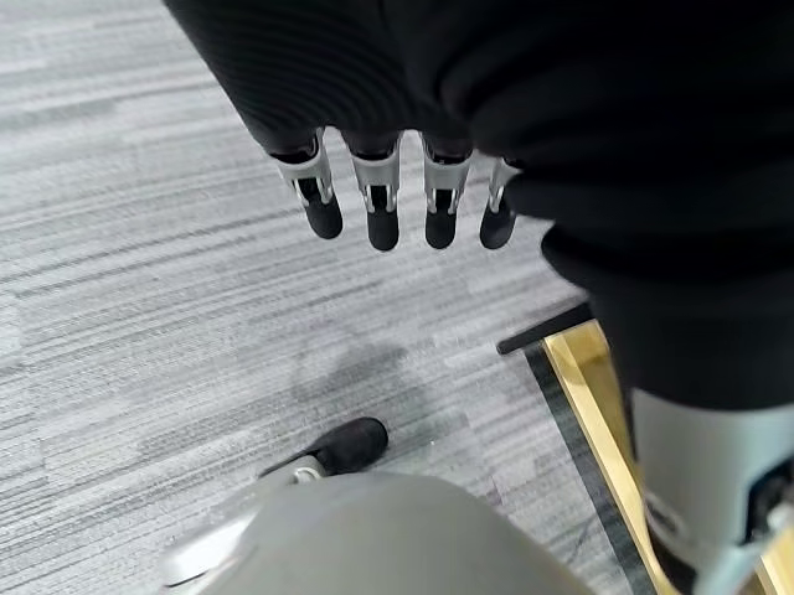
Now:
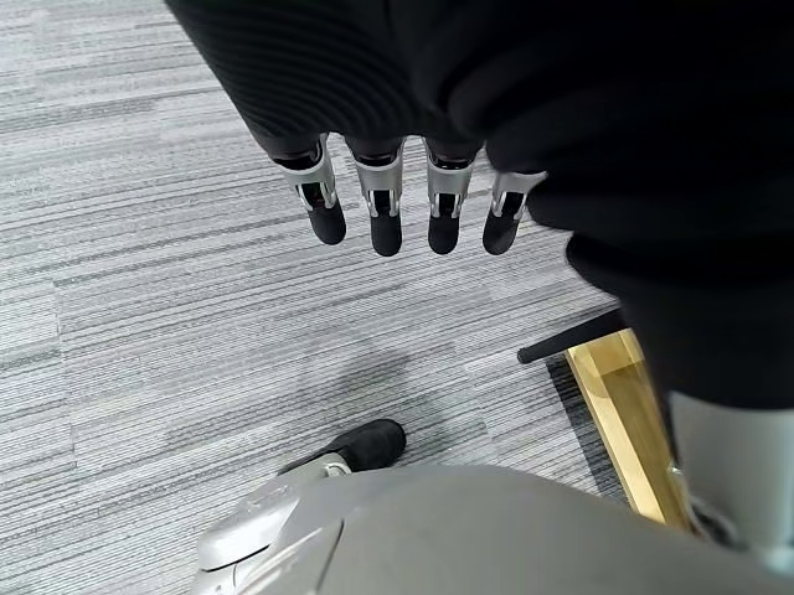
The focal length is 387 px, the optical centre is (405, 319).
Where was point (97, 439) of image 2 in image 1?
[68, 453]
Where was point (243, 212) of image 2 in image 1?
[212, 214]
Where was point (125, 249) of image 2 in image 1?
[89, 257]
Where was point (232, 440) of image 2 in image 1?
[209, 447]
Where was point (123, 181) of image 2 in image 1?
[84, 187]
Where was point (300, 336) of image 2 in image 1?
[276, 338]
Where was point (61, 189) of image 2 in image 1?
[19, 197]
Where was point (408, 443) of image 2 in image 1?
[390, 439]
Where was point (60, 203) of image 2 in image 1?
[18, 212]
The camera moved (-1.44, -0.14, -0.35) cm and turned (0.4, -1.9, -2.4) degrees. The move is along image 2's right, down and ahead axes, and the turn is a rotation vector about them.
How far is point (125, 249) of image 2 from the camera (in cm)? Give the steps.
Same point in image 1: (89, 257)
Lens distortion: small
Without the rotation = (89, 257) rotated by (-0.4, 1.9, 2.4) degrees = (113, 249)
Shift in x = 113 − 125 = -12 px
Pixels from centre = 113 − 405 = -292 px
Depth = (focal length × move right − pixels from centre × move ahead) ÷ shift = (387 × (-1.44) − (-292) × (-0.35)) ÷ (-12) = (-557.28 − 102.2) ÷ (-12) = -659.48 ÷ (-12) = 55.0 cm
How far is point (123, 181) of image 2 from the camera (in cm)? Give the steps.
Same point in image 1: (84, 187)
Lens distortion: small
Without the rotation = (84, 187) rotated by (-0.4, 1.9, 2.4) degrees = (111, 181)
Shift in x = 111 − 123 = -12 px
Pixels from centre = 111 − 405 = -294 px
Depth = (focal length × move right − pixels from centre × move ahead) ÷ shift = (387 × (-1.44) − (-294) × (-0.35)) ÷ (-12) = (-557.28 − 102.9) ÷ (-12) = -660.18 ÷ (-12) = 55.0 cm
